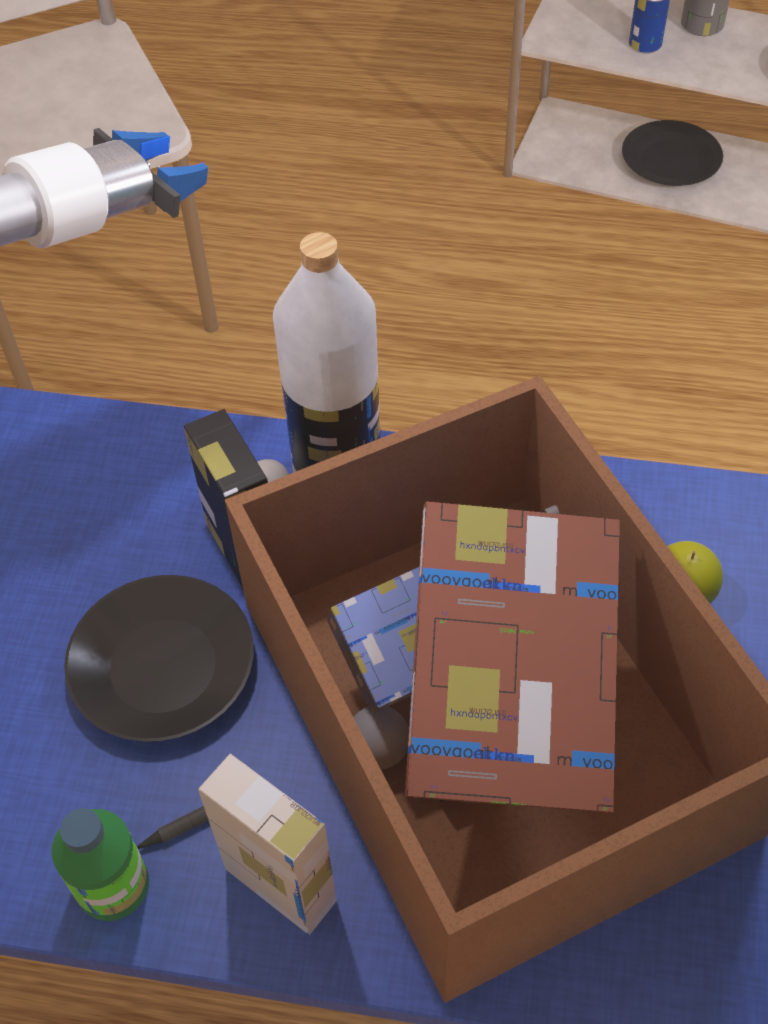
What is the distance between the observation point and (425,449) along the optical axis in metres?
1.13

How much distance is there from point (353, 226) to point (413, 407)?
514mm

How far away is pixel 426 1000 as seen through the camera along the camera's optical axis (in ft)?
3.29

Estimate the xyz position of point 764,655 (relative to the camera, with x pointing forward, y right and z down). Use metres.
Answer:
(1.170, 0.344, 0.130)

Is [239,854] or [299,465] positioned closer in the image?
[239,854]

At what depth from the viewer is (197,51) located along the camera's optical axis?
3.10m

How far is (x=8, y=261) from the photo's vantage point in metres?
2.70

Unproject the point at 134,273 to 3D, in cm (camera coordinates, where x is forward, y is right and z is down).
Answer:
(267.5, -51.5, -49.3)

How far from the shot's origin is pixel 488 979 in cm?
100.8

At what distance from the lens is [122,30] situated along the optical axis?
239.1cm

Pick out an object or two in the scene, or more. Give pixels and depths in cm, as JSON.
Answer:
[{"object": "ball", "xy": [384, 735], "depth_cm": 107.3}, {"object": "book", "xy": [515, 659], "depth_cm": 99.8}]

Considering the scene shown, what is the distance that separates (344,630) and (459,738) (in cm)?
13.0

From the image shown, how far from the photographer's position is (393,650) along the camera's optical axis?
1035mm

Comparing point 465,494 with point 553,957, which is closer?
point 553,957

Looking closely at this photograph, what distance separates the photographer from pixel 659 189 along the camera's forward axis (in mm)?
2776

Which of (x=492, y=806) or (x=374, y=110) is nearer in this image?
(x=492, y=806)

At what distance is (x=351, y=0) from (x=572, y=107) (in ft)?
2.21

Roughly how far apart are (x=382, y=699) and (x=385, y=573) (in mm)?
220
